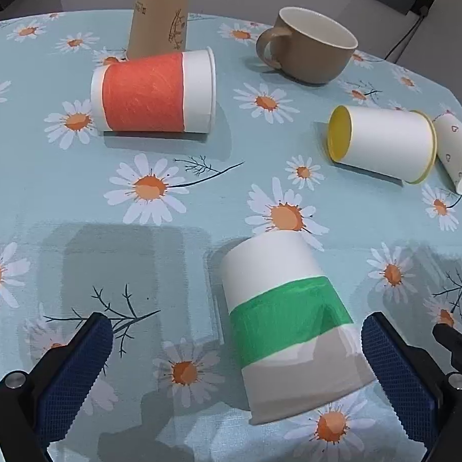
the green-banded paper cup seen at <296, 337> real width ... 5.6 centimeters
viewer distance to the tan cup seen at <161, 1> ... 22.6 centimeters
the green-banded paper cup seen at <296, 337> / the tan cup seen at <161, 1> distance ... 29.1 centimeters
